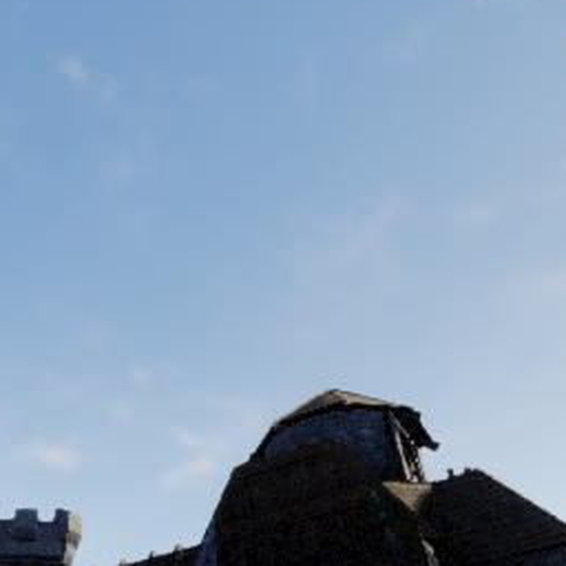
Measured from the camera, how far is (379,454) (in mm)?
22851

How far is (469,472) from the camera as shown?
22.0m

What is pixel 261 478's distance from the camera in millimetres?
19587

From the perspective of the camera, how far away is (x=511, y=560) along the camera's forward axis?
18734mm

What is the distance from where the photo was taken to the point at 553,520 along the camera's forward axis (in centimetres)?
1882

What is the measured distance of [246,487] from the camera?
19.6m

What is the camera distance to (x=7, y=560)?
40146 mm
